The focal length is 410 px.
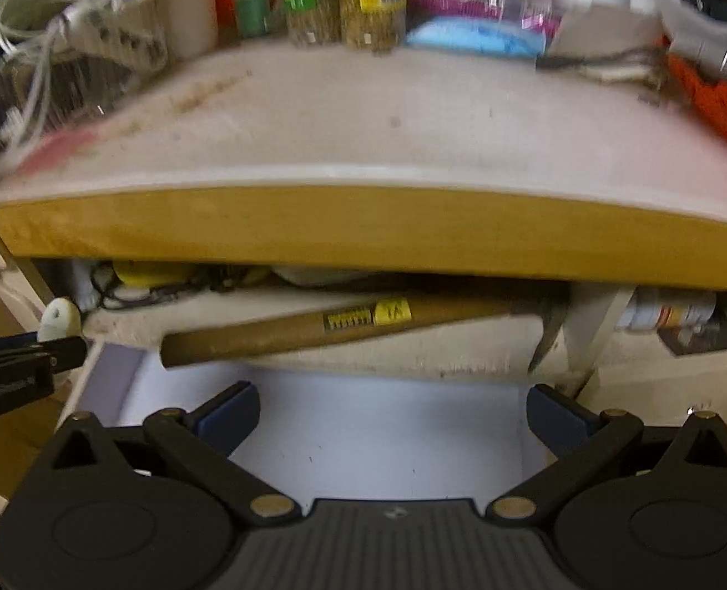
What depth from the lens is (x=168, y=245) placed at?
21.1 centimetres

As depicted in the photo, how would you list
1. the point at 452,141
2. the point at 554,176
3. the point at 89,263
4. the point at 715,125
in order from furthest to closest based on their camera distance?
1. the point at 89,263
2. the point at 715,125
3. the point at 452,141
4. the point at 554,176

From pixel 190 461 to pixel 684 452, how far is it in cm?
9.4

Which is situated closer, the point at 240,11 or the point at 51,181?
the point at 51,181

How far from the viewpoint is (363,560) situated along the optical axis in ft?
0.150

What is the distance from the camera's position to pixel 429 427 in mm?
352

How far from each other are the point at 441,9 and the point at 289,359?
0.350 m

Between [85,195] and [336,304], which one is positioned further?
[336,304]

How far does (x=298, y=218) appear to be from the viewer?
18.6 cm

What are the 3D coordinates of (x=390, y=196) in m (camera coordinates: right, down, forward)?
(0.011, -0.041, 0.170)

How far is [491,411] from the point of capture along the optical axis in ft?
1.168

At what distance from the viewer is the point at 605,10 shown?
224mm

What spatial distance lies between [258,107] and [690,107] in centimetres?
33.3

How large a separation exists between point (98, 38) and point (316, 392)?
1.206 feet

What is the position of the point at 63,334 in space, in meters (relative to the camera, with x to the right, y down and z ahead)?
(-0.179, 0.024, 0.199)

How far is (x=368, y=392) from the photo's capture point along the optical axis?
15.01 inches

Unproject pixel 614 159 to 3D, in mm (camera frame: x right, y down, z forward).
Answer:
(120, -66, 166)

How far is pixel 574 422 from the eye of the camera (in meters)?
0.093

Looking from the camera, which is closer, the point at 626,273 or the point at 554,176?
the point at 554,176

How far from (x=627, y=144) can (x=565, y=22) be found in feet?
0.482

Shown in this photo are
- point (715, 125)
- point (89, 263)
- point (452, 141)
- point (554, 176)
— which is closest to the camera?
point (554, 176)

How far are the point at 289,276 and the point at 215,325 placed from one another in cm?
7.5

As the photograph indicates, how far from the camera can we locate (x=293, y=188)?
0.173 meters
